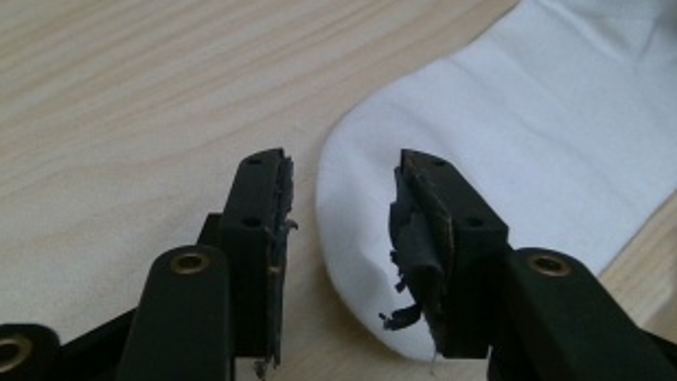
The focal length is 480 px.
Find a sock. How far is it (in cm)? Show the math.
Pixel: (597, 97)
Edges: (471, 46), (610, 262)
Size in pixels = sqrt((610 - 471)**2 + (262 - 46)**2) = 257 px
Physical size ~ 8.5 cm
Distance from the camera = focal length * physical size / size in pixels = 480 * 8.5 / 257 = 15.9 cm
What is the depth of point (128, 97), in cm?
15.0
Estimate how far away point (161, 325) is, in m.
0.06
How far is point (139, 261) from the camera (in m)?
0.12
